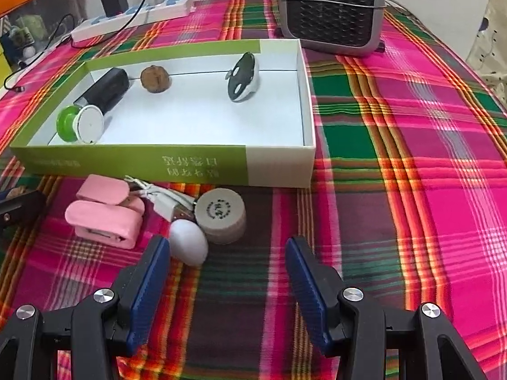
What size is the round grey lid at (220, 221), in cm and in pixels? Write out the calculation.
Actual span ~ 3.0 cm
Endpoints: (220, 188), (220, 244)
Apparent span = 244 - 188 = 56 px
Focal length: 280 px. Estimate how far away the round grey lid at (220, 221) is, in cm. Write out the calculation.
Depth = focal length * actual span / apparent span = 280 * 3.0 / 56 = 15.0 cm
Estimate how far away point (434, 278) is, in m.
0.113
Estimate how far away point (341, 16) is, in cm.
23.3
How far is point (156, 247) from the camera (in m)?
0.104
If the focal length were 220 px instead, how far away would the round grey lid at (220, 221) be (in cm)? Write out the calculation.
Depth = focal length * actual span / apparent span = 220 * 3.0 / 56 = 11.8 cm
